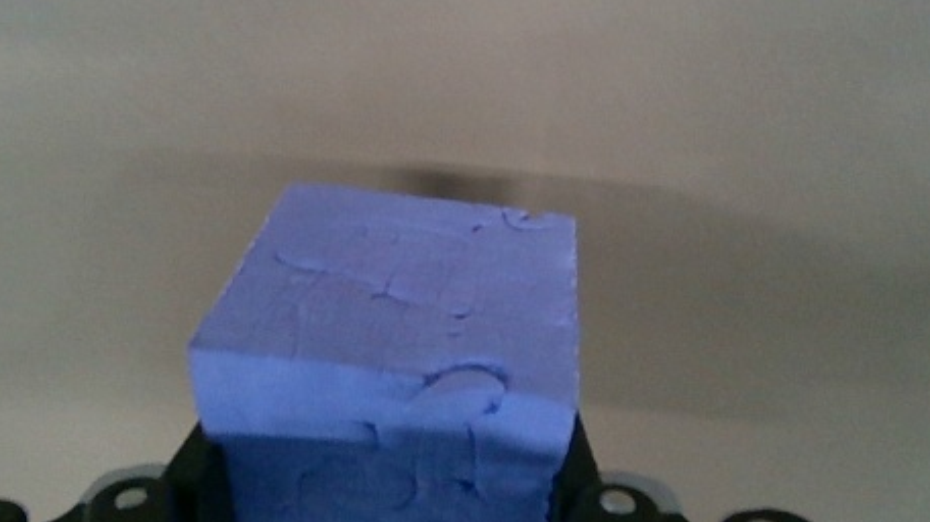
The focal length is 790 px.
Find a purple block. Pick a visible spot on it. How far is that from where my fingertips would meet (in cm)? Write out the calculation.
Where the fingertips would meet: pixel (395, 452), depth: about 16.4 cm
Purple block: pixel (386, 349), depth: about 12.2 cm
Ahead = object depth - fingertip depth = 12.2 - 16.4 = -4.2 cm
Right of the fingertips: about 0.1 cm
Down from the fingertips: about -3.2 cm
Distance = sqrt(ahead^2 + right^2 + down^2) = sqrt((-4.2)^2 + 0.1^2 + (-3.2)^2) = 5.3 cm
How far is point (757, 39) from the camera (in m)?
0.181
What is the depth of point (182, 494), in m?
0.120
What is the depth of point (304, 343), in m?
0.122
